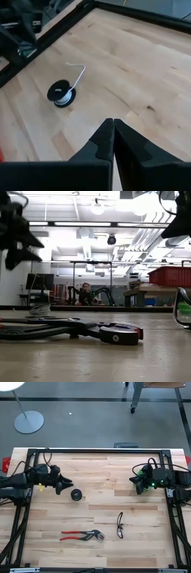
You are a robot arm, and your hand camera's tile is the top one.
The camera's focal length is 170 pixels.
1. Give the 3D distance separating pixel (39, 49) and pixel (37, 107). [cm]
27.7 centimeters
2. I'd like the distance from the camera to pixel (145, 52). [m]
0.431 meters
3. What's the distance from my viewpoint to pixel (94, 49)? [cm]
53.1 centimeters
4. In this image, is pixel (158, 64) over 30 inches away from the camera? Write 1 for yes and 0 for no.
0
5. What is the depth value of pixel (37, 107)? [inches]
19.3 inches
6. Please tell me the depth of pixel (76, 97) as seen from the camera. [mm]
443 millimeters
